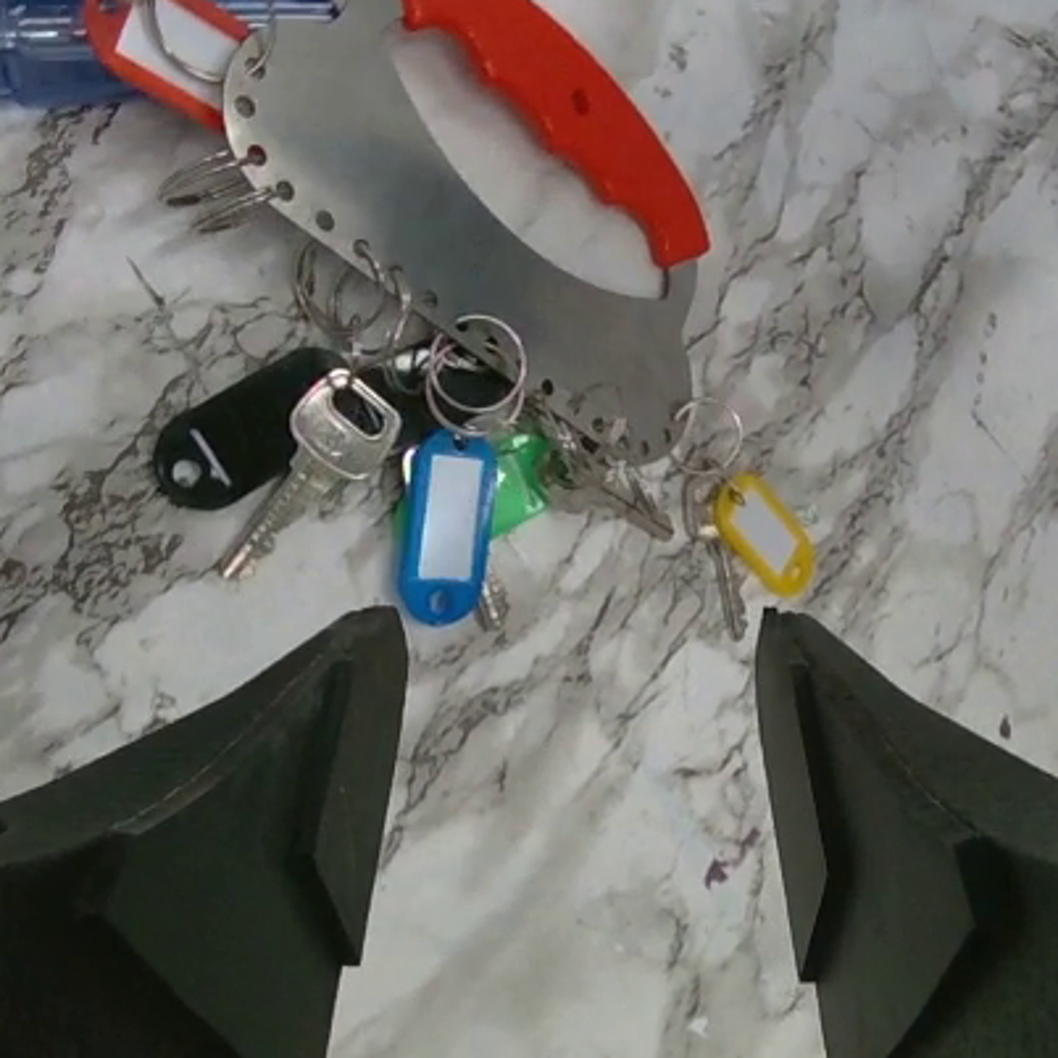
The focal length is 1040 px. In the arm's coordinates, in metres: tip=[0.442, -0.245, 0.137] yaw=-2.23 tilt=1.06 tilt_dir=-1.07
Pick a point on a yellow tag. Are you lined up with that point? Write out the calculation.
Yellow tag: pixel (759, 530)
Where the gripper would land if lowered vertically: (312, 608)
Gap right in the image ~ 0.139 m
Gap up in the image ~ 0.020 m
Image right, in the arm's axes = (cos(yaw), sin(yaw)) = (cos(-2.23), sin(-2.23)) = (-0.612, -0.790)
Image up, in the arm's axes = (-sin(yaw), cos(yaw)) = (0.790, -0.612)
Move = gap right * image right + gap up * image up = 0.139 * (-0.612, -0.790) + 0.020 * (0.790, -0.612) = (-0.069, -0.122) m
Goal = tip + move = (0.442, -0.245) + (-0.069, -0.122) = (0.373, -0.367) m
Distance to move = sqrt((-0.069)**2 + (-0.122)**2) = 0.140 m
Lined up (within 0.02 m)? 0.140 >= 0.02, so no
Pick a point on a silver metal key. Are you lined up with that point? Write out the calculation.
Silver metal key: pixel (338, 453)
Where the gripper would land if lowered vertically: (312, 608)
Gap right in the image ~ 0.004 m
Gap up in the image ~ 0.036 m
Image right, in the arm's axes = (cos(yaw), sin(yaw)) = (cos(-2.23), sin(-2.23)) = (-0.612, -0.790)
Image up, in the arm's axes = (-sin(yaw), cos(yaw)) = (0.790, -0.612)
Move = gap right * image right + gap up * image up = 0.004 * (-0.612, -0.790) + 0.036 * (0.790, -0.612) = (0.026, -0.025) m
Goal = tip + move = (0.442, -0.245) + (0.026, -0.025) = (0.468, -0.270) m
Distance to move = sqrt(0.026**2 + (-0.025)**2) = 0.036 m
Lined up (within 0.02 m)? 0.036 >= 0.02, so no
